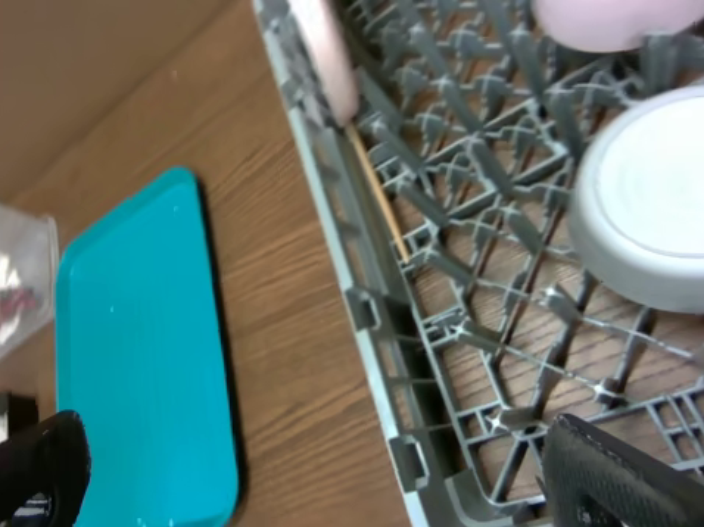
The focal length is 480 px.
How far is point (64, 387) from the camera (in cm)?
64.3
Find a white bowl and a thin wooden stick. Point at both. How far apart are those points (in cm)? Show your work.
White bowl: pixel (679, 208), depth ≈ 22.5 cm
Thin wooden stick: pixel (365, 167), depth ≈ 42.1 cm
Difference in the image plane ≈ 14.1 cm
Depth difference = 42.1 - 22.5 = 19.6 cm
Total distance = sqrt(difference in the image plane^2 + depth difference^2) = sqrt(14.1^2 + 19.6^2) = 24.1 cm
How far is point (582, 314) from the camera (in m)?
0.316
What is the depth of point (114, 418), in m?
0.574
